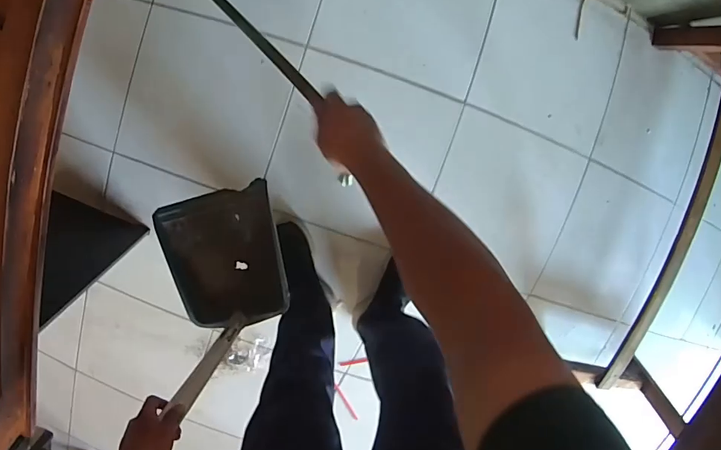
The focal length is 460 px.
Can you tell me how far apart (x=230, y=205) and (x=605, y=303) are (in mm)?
1206

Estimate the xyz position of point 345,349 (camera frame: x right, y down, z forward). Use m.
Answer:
(-0.030, 0.361, 1.308)

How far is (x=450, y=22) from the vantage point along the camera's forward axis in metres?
1.023

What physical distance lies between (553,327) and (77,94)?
1547 millimetres

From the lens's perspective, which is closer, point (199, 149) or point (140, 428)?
point (140, 428)

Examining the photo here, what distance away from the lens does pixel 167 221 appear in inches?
35.81

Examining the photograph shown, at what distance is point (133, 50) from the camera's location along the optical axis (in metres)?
0.980

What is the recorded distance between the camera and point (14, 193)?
0.301m

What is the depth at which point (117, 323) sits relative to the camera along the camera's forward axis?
1256mm

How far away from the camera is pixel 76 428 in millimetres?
1443

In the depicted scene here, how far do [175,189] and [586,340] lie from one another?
135.7 centimetres

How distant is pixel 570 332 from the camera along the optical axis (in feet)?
4.415

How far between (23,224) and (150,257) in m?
0.862

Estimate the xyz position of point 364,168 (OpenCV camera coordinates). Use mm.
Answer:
(5, -63, 515)

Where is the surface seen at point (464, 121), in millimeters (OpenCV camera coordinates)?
(266, -244, 1098)

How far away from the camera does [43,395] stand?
1.381 meters

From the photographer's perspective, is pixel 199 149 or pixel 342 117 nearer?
pixel 342 117

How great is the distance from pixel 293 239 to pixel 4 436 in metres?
0.810

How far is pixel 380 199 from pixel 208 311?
0.569 meters

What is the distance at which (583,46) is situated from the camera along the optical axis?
1.057 metres
